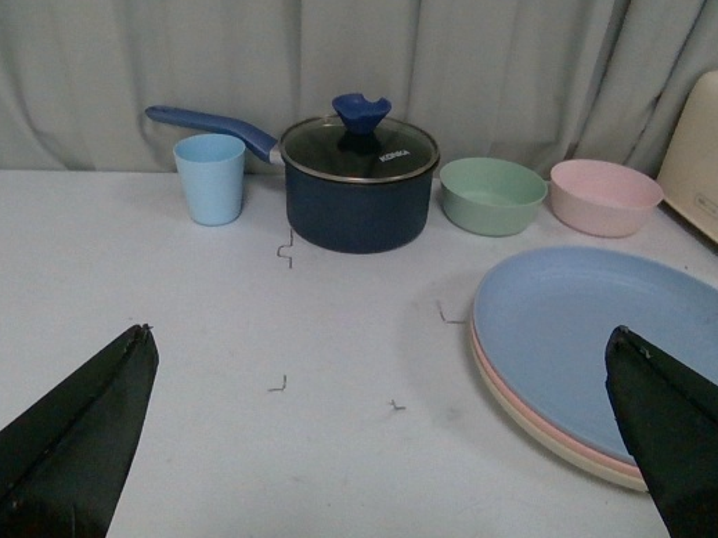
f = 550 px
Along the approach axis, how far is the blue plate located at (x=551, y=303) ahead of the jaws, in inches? 12 in from the fingertips.
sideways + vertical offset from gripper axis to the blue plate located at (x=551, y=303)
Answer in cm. The gripper should go 20 cm to the right and 24 cm down.
